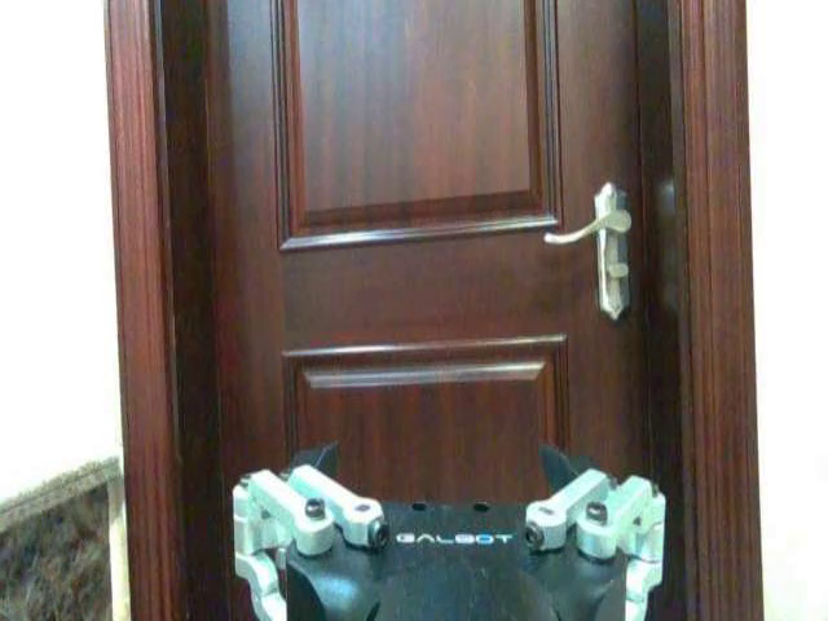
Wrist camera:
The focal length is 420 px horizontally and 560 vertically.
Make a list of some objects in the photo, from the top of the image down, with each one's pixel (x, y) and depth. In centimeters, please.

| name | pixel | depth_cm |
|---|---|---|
| brown wooden door | [387, 177] | 66.3 |
| silver door handle | [612, 223] | 58.6 |

